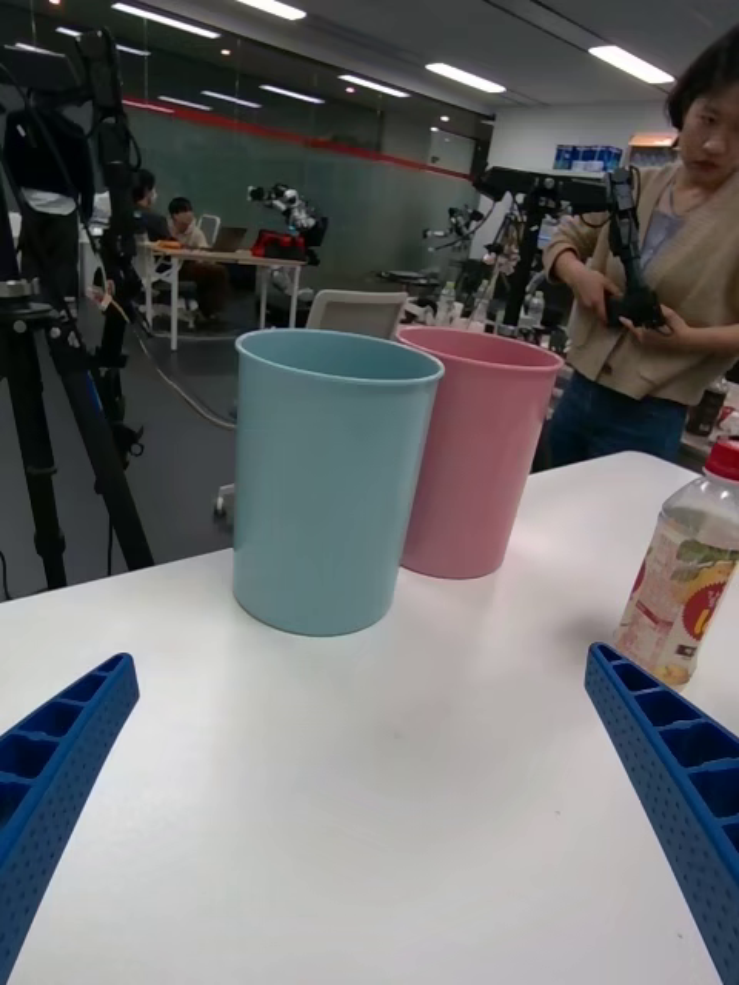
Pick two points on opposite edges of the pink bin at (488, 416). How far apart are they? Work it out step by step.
Real span ≈ 23.2 cm
Edge pixels: (480, 334), (480, 574)
Apparent span = 574 − 334 = 240 px
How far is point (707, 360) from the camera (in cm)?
121.0
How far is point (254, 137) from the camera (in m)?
4.99
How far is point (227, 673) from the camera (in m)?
0.41
